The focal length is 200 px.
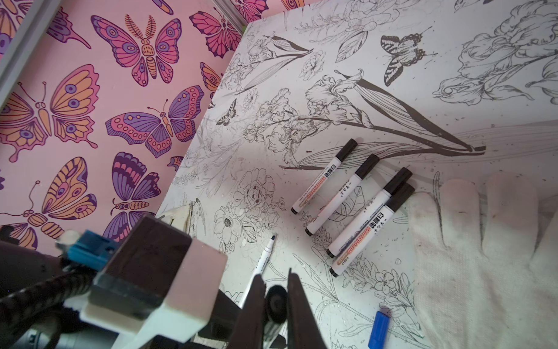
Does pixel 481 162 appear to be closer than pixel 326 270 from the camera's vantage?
Yes

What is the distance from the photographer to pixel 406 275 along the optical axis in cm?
22.7

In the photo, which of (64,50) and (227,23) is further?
(227,23)

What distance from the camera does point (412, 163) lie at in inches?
10.11

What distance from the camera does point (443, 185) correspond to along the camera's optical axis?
0.756 ft

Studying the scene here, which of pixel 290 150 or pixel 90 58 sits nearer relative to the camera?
pixel 290 150

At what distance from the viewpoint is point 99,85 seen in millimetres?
519

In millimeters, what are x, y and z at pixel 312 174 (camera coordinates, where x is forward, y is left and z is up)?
(338, -54, 0)

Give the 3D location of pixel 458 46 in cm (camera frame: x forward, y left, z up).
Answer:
(26.5, -23.1, 15.3)

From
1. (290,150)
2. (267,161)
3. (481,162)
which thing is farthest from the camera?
(267,161)

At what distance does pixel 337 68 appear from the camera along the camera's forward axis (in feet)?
1.234

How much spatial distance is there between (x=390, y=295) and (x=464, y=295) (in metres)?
0.063

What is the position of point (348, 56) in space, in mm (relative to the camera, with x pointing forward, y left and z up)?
(370, -124, 199)

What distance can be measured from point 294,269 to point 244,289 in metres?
0.104

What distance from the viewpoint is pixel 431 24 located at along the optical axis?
0.969ft

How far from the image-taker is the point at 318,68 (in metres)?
0.405

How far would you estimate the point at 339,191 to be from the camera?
0.288m

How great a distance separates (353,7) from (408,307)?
1.550 ft

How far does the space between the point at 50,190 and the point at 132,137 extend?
226 millimetres

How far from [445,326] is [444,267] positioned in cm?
4.8

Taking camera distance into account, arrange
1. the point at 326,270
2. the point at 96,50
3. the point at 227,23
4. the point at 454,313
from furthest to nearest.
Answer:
the point at 227,23
the point at 96,50
the point at 326,270
the point at 454,313

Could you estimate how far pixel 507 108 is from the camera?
0.219 m

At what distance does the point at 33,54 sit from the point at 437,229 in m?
0.793
